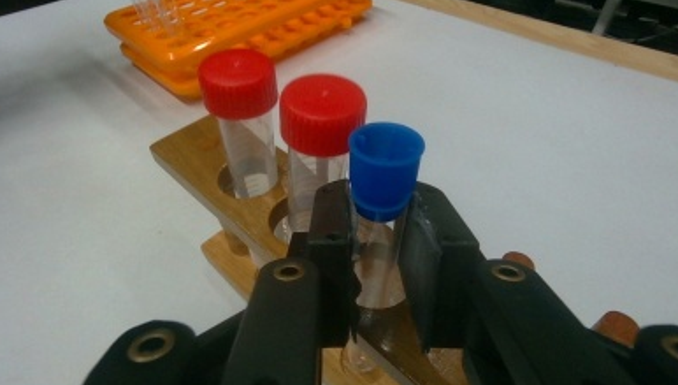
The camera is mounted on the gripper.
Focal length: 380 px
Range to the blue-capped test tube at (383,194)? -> Close to 7.4 centimeters.
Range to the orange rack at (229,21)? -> Close to 32.5 centimeters.
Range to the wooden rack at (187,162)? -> Close to 14.5 centimeters.
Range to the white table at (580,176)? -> Close to 24.9 centimeters.
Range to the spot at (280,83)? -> Close to 34.1 centimeters.
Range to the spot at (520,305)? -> Close to 6.0 centimeters.
